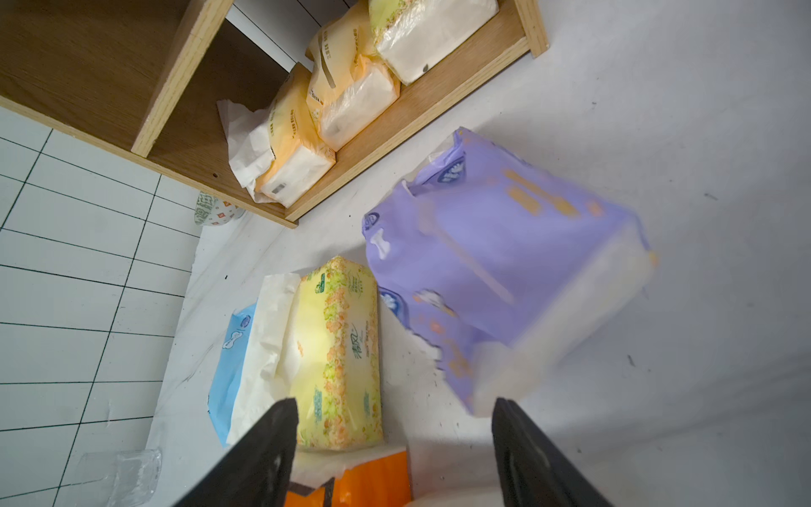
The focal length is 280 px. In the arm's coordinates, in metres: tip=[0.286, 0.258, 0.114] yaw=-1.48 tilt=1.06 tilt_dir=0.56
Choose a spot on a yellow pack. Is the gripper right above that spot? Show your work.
Yellow pack: pixel (353, 83)
Going straight down, the gripper lands at: (505, 407)
Error right in the picture ≈ -0.073 m
Error up in the picture ≈ 0.242 m
Picture right, in the arm's axes = (cos(yaw), sin(yaw)) = (cos(-1.48), sin(-1.48)) = (0.091, -0.996)
Picture up, in the arm's axes = (-sin(yaw), cos(yaw)) = (0.996, 0.091)
Move = error right * picture right + error up * picture up = -0.073 * (0.091, -0.996) + 0.242 * (0.996, 0.091) = (0.234, 0.095) m
Goal = tip + move = (0.286, 0.258) + (0.234, 0.095) = (0.520, 0.353) m
Distance to move = sqrt(0.234^2 + 0.095^2) = 0.253 m
Lined up (within 0.02 m)? 0.253 >= 0.02, so no
